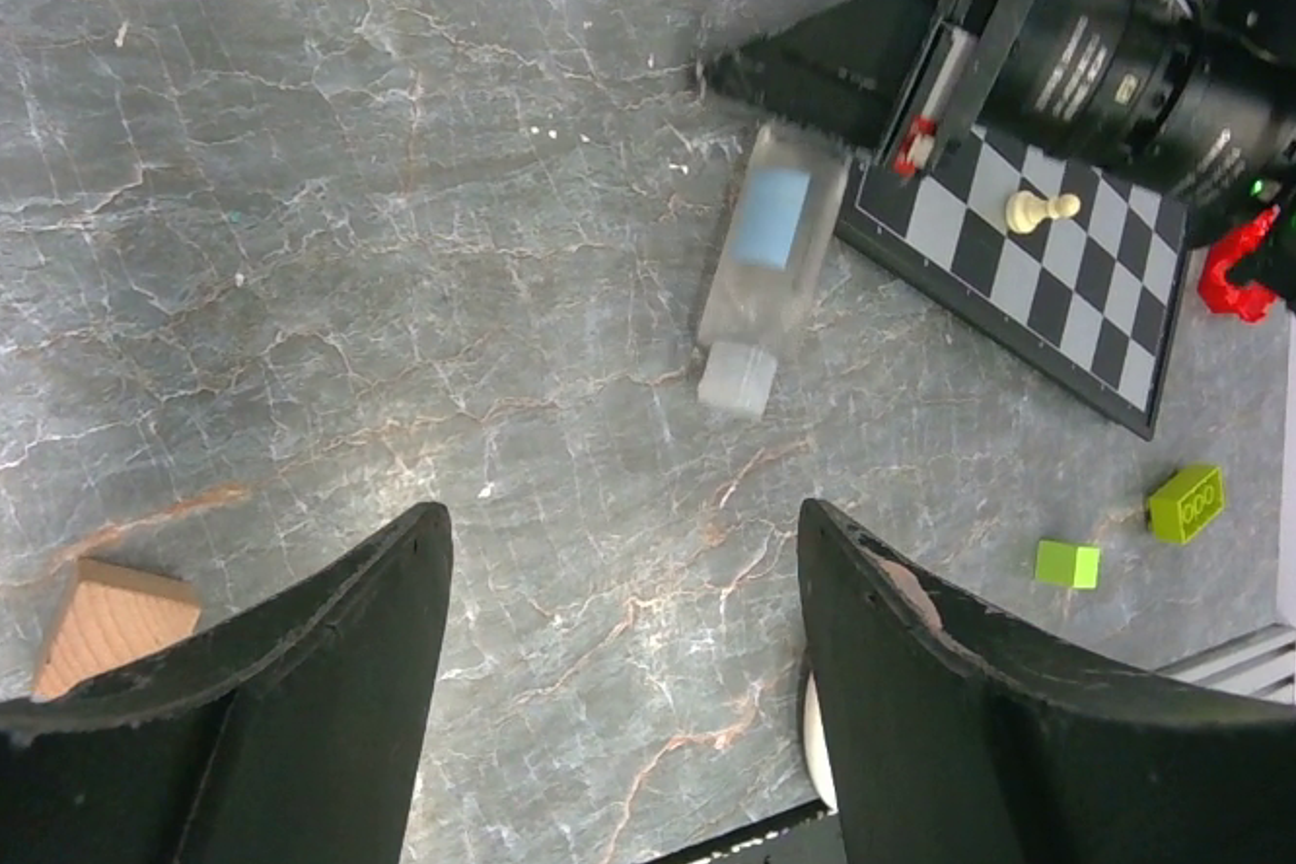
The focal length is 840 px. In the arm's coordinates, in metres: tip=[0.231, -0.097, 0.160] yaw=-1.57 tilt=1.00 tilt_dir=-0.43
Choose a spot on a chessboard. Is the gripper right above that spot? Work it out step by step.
Chessboard: at (1069, 288)
Where the gripper would land: (373, 461)
Error right in the image ≈ 0.379 m
Error up in the image ≈ 0.080 m
Image right, in the arm's axes = (cos(yaw), sin(yaw)) = (cos(-1.57), sin(-1.57)) = (0.001, -1.000)
Image up, in the arm's axes = (-sin(yaw), cos(yaw)) = (1.000, 0.001)
Move = error right × image right + error up × image up = 0.379 × (0.001, -1.000) + 0.080 × (1.000, 0.001) = (0.080, -0.379) m
New position = tip + move = (0.231, -0.097) + (0.080, -0.379) = (0.311, -0.476) m
Length of the move = √(0.080² + (-0.379)²) = 0.387 m
Lined up (within 0.02 m)? 0.387 ≥ 0.02, so no
